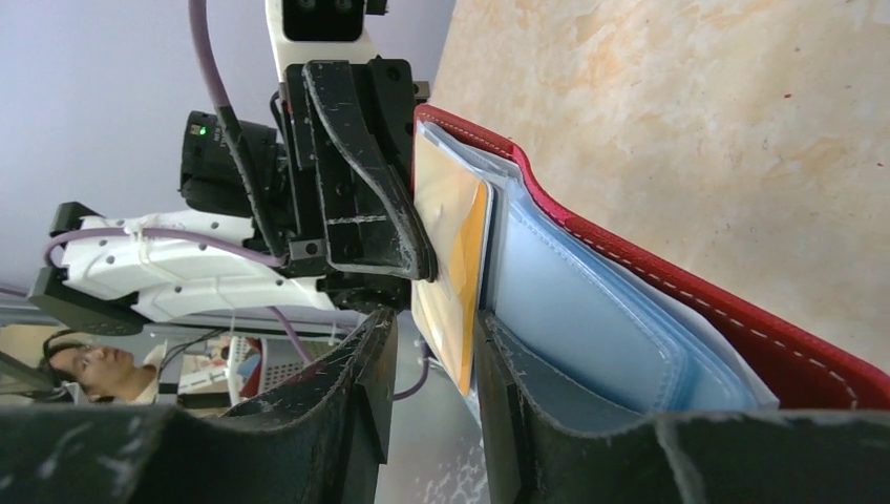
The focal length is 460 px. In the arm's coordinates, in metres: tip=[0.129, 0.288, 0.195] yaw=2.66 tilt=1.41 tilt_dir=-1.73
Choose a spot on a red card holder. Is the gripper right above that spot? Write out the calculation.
Red card holder: pixel (813, 375)
Going straight down, the gripper lands at: (762, 352)
Offset right in the image ≈ 0.091 m
Offset up in the image ≈ -0.025 m
Image right, in the arm's axes = (cos(yaw), sin(yaw)) = (cos(2.66), sin(2.66)) = (-0.886, 0.463)
Image up, in the arm's axes = (-sin(yaw), cos(yaw)) = (-0.463, -0.886)
Move = offset right × image right + offset up × image up = 0.091 × (-0.886, 0.463) + (-0.025) × (-0.463, -0.886) = (-0.069, 0.064) m
Goal = tip + move = (0.129, 0.288) + (-0.069, 0.064) = (0.060, 0.352) m
Distance to move = √((-0.069)² + 0.064²) = 0.094 m
Lined up (within 0.02 m)? 0.094 ≥ 0.02, so no
